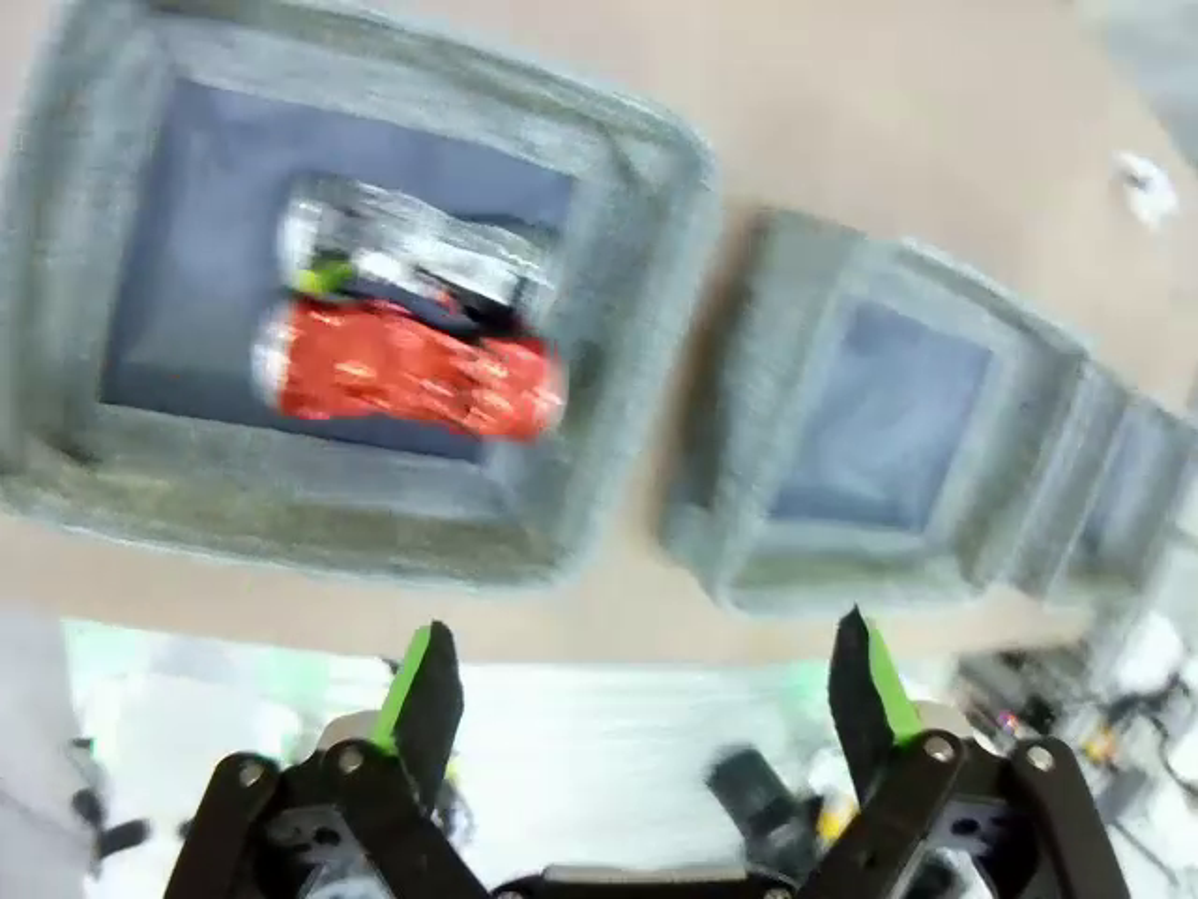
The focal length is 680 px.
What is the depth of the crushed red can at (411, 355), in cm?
29.2
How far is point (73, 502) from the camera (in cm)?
23.4
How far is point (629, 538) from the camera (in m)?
0.416
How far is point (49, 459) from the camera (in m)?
0.246
